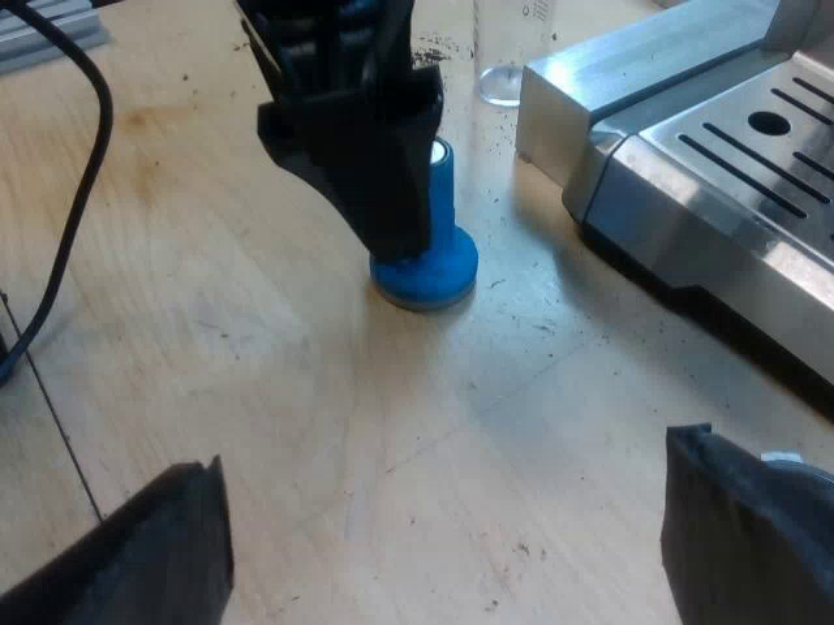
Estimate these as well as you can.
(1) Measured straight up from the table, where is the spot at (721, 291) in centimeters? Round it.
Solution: Its height is 3cm.
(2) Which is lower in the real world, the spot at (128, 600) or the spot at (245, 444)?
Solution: The spot at (245, 444) is lower.
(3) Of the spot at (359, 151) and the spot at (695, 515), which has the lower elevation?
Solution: The spot at (359, 151) is lower.
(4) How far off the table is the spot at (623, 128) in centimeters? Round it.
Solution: It's 5cm up.
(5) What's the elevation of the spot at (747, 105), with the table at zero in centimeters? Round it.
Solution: It's 6cm up.
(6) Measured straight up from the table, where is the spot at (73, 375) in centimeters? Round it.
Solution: Its height is 0cm.
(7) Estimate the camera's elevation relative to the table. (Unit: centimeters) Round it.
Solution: It's 27cm up.
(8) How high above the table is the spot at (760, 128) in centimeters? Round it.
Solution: Its height is 5cm.
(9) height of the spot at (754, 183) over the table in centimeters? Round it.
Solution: It's 6cm up.
